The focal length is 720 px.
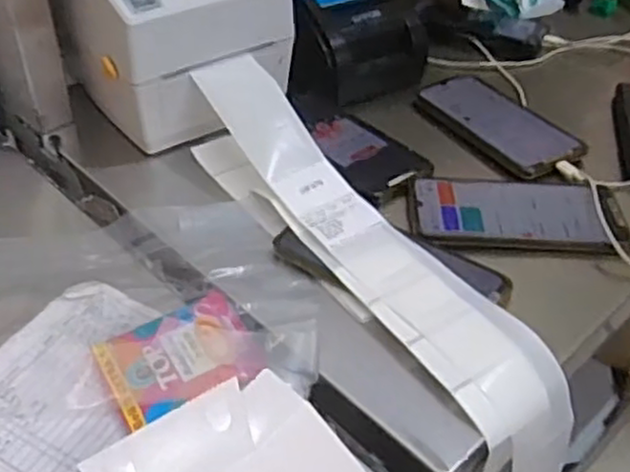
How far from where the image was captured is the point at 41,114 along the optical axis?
0.69m

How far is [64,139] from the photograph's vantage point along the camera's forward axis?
2.281 feet

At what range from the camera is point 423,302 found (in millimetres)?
526

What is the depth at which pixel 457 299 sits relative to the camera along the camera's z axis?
52.5 cm

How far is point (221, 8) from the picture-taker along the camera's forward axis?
0.61 meters

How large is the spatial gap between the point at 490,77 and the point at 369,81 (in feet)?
0.44

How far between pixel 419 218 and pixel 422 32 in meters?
0.27

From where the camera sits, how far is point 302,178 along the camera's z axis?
608 mm

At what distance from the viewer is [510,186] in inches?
24.85

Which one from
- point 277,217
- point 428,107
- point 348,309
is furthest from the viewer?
point 428,107

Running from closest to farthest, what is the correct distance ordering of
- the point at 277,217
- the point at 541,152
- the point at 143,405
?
1. the point at 143,405
2. the point at 277,217
3. the point at 541,152

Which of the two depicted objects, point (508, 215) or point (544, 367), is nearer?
point (544, 367)

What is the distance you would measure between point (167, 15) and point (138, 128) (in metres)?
0.12

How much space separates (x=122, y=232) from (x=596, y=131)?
0.62 m

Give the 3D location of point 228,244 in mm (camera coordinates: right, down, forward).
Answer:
(-70, 6, 582)

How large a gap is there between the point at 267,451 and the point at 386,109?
1.516 ft

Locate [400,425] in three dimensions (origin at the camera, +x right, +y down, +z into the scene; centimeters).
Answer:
(5.3, 12.0, 46.5)

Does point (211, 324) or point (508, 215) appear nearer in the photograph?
point (211, 324)

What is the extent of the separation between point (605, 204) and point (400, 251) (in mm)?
190

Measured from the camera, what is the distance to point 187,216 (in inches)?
24.22

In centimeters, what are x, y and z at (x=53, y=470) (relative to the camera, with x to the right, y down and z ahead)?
(-16.3, 14.6, 44.7)

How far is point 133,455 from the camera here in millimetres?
427

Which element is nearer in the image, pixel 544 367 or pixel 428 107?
pixel 544 367
